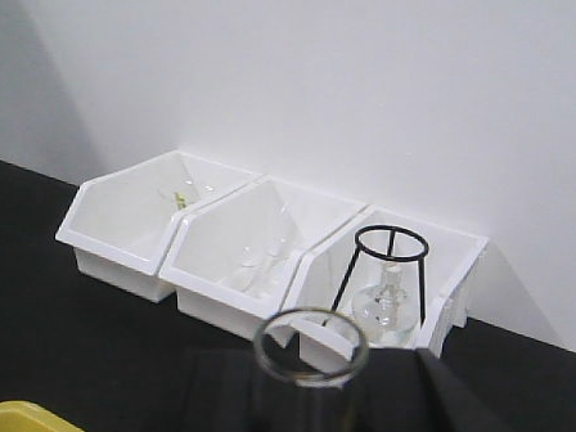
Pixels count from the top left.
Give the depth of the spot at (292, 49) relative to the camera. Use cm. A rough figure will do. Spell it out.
Eighty-one centimetres.

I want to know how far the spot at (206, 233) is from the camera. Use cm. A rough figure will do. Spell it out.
Seventy-seven centimetres.

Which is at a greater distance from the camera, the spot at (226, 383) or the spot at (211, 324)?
The spot at (211, 324).

